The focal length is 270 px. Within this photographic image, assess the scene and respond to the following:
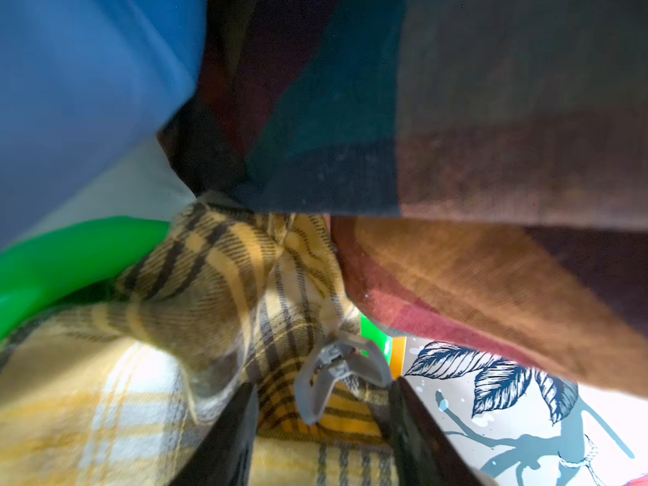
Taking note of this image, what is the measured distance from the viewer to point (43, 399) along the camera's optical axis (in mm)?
80

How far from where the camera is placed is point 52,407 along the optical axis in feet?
0.271

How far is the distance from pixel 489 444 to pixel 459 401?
90 mm

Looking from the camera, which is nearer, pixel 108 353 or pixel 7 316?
pixel 7 316

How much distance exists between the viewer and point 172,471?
4.46 inches

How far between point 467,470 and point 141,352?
0.107 meters

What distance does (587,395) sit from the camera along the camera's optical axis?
542 mm

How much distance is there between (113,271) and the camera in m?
0.082

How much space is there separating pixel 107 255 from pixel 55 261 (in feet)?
0.037

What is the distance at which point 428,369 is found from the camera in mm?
697

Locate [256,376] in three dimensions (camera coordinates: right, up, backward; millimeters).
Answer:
(-31, -57, -127)

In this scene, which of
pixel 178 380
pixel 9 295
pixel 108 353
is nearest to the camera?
pixel 9 295

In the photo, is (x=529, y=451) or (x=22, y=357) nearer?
(x=22, y=357)

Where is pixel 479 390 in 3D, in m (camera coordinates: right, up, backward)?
(0.355, -0.315, -0.636)

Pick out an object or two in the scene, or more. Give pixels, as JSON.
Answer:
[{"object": "grey clothespin", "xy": [328, 379]}]

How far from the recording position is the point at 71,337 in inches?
2.98

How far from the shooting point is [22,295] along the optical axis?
68 mm
